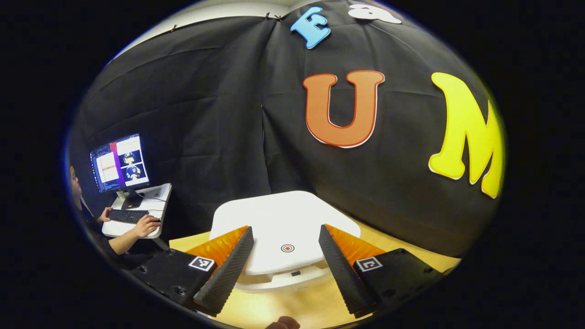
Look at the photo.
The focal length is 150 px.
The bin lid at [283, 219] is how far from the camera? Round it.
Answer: 0.21 metres
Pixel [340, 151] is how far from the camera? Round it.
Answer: 0.44 metres
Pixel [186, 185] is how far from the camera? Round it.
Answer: 0.73 metres
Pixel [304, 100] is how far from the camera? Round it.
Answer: 0.49 metres
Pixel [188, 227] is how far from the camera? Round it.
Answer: 0.86 metres
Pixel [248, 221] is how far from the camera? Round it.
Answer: 0.20 metres
